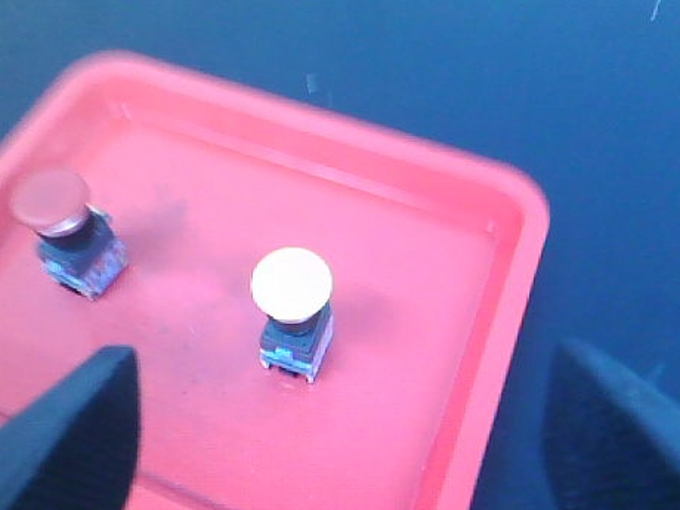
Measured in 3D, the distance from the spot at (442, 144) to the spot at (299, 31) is 15.9 cm.
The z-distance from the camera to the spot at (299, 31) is 57.3 cm.
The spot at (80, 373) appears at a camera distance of 10.2 cm.
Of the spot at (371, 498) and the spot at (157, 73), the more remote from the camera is the spot at (157, 73).
